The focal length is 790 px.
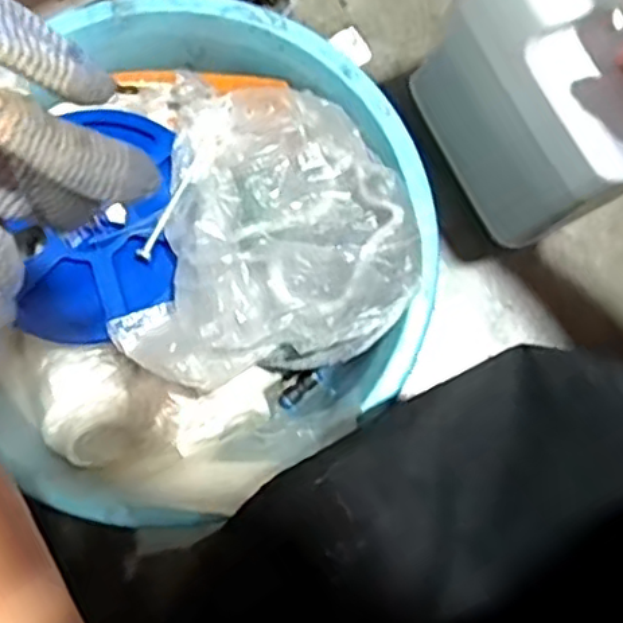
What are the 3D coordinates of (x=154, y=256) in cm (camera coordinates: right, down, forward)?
(-10.9, -3.9, 53.4)

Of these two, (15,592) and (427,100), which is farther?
(427,100)

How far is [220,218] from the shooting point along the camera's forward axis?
52.3cm

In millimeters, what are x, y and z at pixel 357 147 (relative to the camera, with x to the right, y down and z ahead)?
(31, -115, 538)

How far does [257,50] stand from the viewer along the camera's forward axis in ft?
1.89

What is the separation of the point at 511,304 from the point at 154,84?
352 mm

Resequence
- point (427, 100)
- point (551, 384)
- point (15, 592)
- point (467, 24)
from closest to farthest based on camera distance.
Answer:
point (15, 592) → point (551, 384) → point (467, 24) → point (427, 100)

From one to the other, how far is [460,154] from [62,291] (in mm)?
335

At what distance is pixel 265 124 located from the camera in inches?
21.44

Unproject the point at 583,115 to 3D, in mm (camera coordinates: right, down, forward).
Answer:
(166, -122, 485)

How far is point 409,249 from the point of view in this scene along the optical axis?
528 mm

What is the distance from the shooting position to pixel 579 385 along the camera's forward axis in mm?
431

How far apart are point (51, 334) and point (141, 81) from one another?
8.43 inches

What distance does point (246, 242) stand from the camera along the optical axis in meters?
0.53

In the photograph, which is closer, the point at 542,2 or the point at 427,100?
the point at 542,2

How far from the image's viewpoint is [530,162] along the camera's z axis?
0.54 metres

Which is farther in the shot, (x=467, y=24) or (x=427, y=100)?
(x=427, y=100)

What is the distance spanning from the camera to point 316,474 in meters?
0.42

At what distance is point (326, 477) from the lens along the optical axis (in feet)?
1.37

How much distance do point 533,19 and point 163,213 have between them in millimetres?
270

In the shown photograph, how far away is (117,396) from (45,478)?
6.8 centimetres

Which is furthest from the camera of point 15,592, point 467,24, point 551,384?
point 467,24

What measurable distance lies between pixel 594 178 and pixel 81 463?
0.38 m
